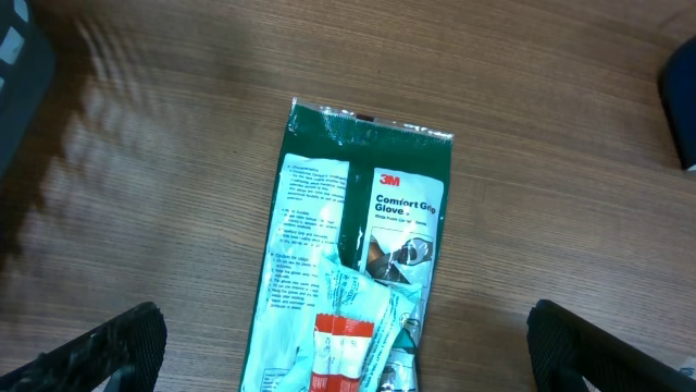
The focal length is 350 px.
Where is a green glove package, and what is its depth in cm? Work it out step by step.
Position in the image: (359, 205)
Edges: (266, 244), (431, 272)
Size in pixels = sqrt((431 - 266)^2 + (272 - 244)^2) = 167 px
Real size: about 12.5 cm
Depth = focal length * real size / size in pixels = 350 * 12.5 / 167 = 26.2 cm
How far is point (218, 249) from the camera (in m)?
0.264
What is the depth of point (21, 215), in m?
0.249
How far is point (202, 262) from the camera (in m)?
0.261
